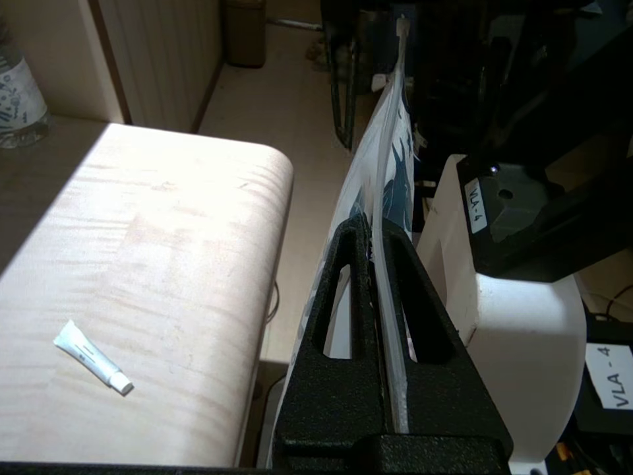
(1) How far does the camera sit from the spot at pixel (513, 198), in centimetres?
Solution: Approx. 24.1 cm.
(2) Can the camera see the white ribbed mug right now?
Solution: No.
(3) Give a pixel on the small white tube, and its distance along the optical axis in centimetres.
Solution: (94, 357), 31.6 cm
(4) Depth check: which is nearer the camera, the spot at pixel (181, 338) or the spot at pixel (229, 19)?
Solution: The spot at pixel (181, 338).
